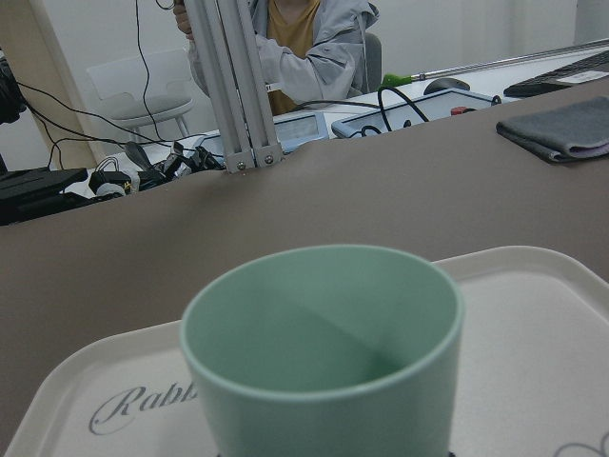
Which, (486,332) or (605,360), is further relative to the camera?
(486,332)

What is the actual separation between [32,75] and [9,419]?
3.133 feet

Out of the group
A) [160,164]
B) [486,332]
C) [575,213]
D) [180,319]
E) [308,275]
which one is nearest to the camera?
[308,275]

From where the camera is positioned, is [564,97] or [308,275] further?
[564,97]

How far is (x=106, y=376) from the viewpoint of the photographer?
0.836 ft

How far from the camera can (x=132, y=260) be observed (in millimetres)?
379

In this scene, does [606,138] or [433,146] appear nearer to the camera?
[606,138]

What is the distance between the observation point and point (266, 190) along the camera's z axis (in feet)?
1.504

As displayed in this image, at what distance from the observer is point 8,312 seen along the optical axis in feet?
1.124

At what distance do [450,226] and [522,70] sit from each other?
1003mm

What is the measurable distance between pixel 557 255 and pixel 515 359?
7.9 centimetres

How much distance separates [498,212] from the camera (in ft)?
1.113

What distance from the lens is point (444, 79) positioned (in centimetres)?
107.2

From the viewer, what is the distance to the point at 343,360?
163 mm

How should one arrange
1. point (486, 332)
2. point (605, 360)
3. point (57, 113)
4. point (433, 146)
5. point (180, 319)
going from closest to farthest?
point (605, 360), point (486, 332), point (180, 319), point (433, 146), point (57, 113)

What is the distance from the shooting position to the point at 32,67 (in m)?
0.961

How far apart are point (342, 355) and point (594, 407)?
4.45 inches

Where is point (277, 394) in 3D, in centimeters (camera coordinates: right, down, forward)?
(-0.6, 3.6, 9.7)

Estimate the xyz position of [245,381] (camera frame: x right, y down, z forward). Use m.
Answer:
(-0.020, 0.052, 0.151)

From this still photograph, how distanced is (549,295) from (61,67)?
110.8 cm

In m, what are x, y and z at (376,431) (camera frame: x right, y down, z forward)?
(0.016, 0.045, 0.099)

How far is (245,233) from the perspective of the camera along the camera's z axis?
0.383m

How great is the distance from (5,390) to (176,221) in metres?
0.208
